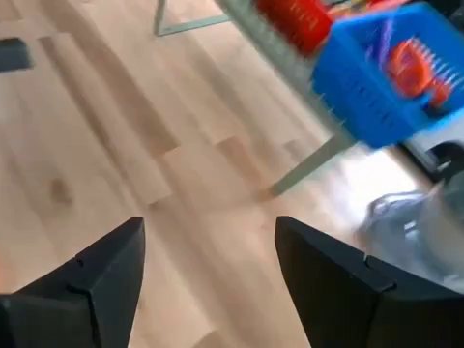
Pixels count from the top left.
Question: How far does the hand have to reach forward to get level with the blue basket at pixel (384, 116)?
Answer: It's 150 millimetres.

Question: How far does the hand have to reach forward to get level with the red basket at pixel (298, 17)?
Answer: It's 234 millimetres.

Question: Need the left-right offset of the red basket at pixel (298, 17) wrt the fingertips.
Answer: Estimate: 94 millimetres right.

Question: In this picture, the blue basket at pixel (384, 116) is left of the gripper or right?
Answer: I'd say right.

